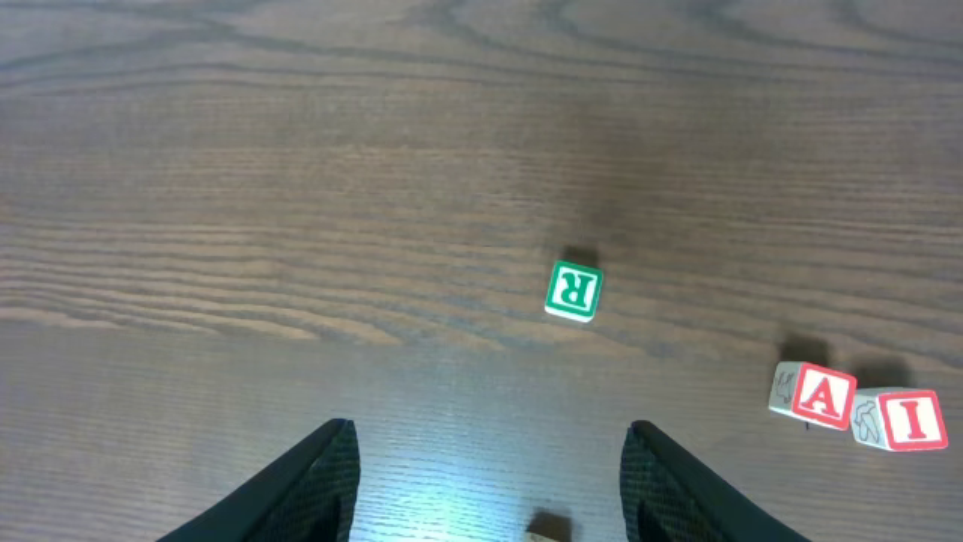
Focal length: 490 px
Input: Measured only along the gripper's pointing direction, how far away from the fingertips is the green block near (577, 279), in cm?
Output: Approx. 19.2cm.
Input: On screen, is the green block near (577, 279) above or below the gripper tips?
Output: Above.
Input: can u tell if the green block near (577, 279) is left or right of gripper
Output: Right.
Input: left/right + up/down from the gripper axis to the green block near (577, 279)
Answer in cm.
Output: 5.5cm to the right and 6.2cm down.
